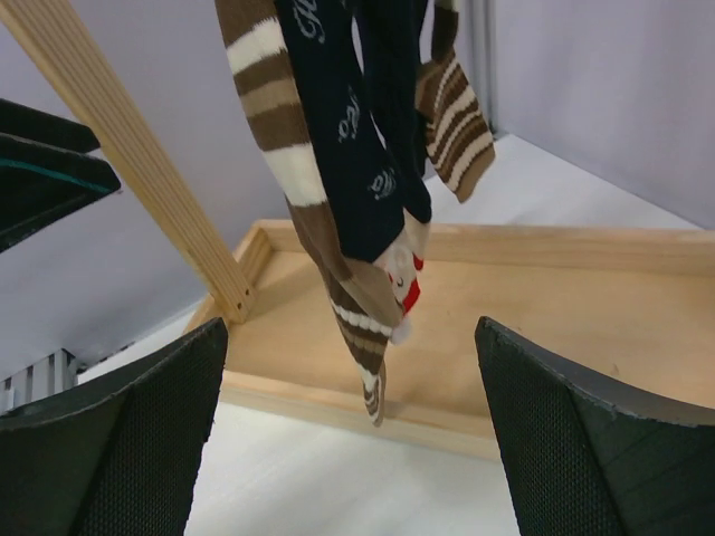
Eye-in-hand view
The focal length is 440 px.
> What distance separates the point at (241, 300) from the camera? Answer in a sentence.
It's roughly 21 inches from the lens.
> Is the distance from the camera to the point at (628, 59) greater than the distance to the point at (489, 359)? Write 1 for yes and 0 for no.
1
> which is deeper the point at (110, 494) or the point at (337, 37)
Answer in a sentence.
The point at (337, 37), it's more distant.
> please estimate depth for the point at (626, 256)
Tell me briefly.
Approximately 17 inches.
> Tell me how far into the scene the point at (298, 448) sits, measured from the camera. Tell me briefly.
Around 16 inches.
